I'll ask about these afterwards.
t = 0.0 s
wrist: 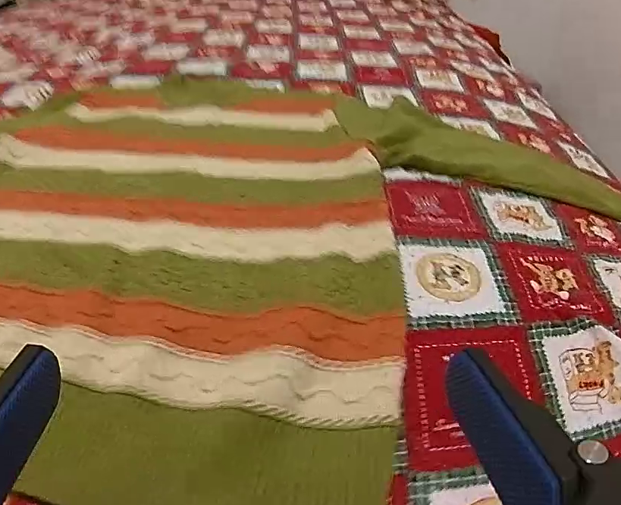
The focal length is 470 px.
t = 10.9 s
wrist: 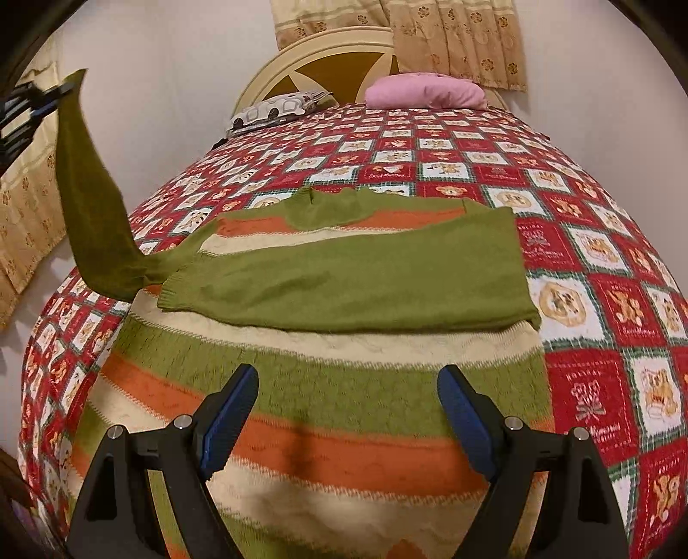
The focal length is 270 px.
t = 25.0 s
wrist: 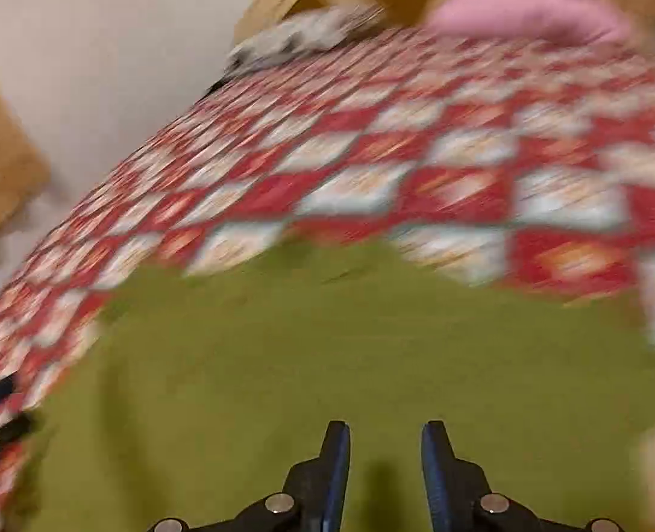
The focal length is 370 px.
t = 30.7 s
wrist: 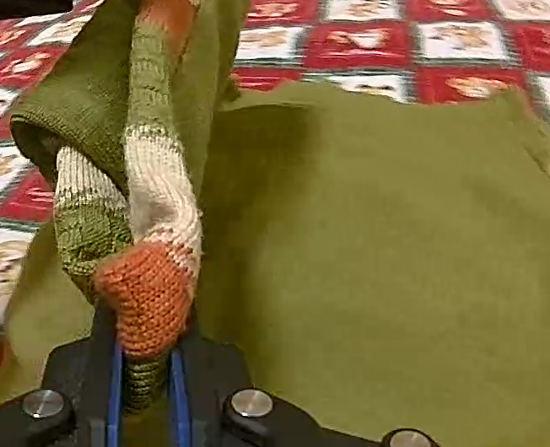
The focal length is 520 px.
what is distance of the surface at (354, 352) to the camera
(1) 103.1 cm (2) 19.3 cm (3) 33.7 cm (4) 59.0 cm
(2)
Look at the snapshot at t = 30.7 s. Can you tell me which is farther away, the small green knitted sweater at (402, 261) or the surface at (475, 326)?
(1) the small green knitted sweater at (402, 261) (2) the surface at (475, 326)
(1)
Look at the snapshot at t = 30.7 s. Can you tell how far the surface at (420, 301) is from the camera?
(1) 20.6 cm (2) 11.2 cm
(1)
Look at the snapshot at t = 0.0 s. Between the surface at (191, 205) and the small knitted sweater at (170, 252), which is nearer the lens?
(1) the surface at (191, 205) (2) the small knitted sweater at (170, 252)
(2)
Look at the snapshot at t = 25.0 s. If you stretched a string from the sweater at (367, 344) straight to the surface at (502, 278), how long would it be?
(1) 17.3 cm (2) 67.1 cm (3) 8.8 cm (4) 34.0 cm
(3)
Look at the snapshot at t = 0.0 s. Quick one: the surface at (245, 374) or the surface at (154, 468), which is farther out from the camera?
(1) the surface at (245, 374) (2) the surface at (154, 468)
(1)
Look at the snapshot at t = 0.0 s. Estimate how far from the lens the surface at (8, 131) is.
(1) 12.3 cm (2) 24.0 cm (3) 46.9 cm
(3)
